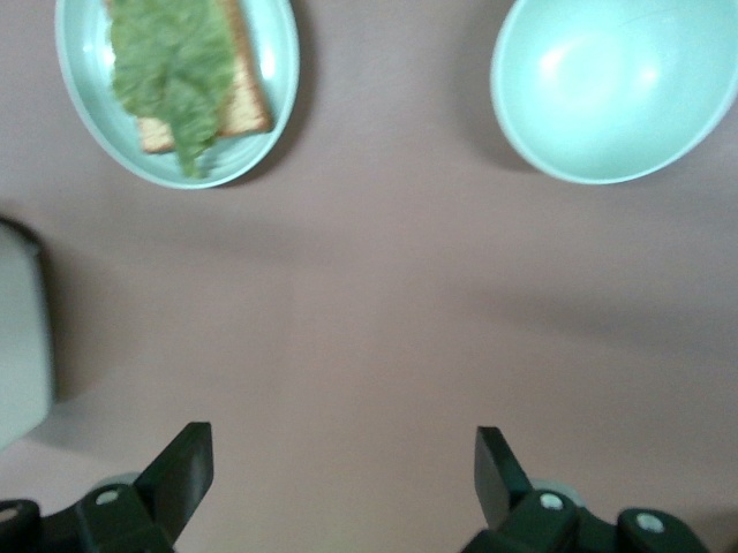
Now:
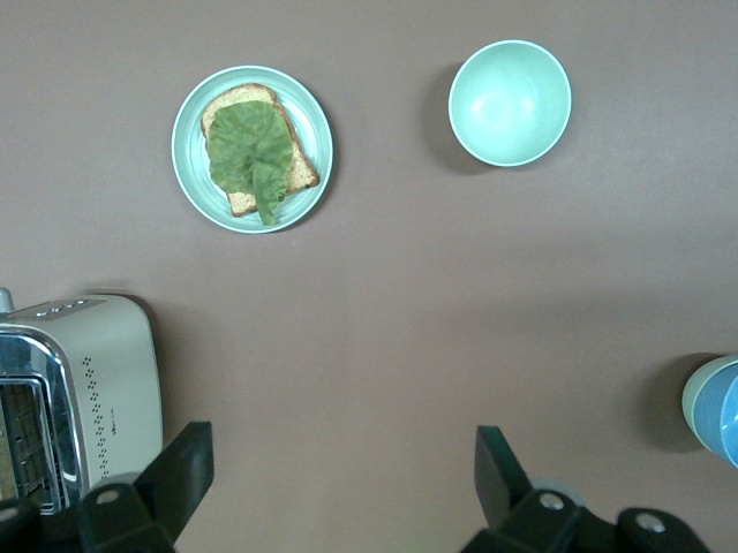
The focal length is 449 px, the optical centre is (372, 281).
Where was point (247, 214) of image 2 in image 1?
[164, 154]
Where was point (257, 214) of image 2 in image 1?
[177, 158]
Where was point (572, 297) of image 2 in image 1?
[612, 388]
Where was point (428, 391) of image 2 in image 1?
[376, 442]
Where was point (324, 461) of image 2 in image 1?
[235, 477]
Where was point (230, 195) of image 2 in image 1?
[139, 120]
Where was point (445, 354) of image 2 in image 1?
[409, 407]
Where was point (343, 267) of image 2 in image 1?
[291, 259]
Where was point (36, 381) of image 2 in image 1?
out of view
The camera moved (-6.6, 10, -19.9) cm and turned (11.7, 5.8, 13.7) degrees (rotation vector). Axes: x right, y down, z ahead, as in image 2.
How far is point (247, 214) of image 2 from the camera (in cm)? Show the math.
Match in image 1: (164, 154)
Lens distortion: small
Without the rotation = (164, 154) rotated by (-11.7, -5.8, -13.7) degrees = (98, 303)
Disparity in x = 98 - 247 = -149 px
Pixels from centre = 98 - 372 = -274 px
Depth = (focal length * move right - pixels from centre * move ahead) / disparity = (449 * (-6.6) - (-274) * (-19.9)) / (-149) = (-2963.4 - 5452.6) / (-149) = -8416 / (-149) = 56.5 cm
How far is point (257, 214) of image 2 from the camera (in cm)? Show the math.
Match in image 1: (177, 158)
Lens distortion: small
Without the rotation = (177, 158) rotated by (-11.7, -5.8, -13.7) degrees = (112, 304)
Disparity in x = 112 - 257 = -145 px
Pixels from centre = 112 - 372 = -260 px
Depth = (focal length * move right - pixels from centre * move ahead) / disparity = (449 * (-6.6) - (-260) * (-19.9)) / (-145) = (-2963.4 - 5174) / (-145) = -8137.4 / (-145) = 56.1 cm
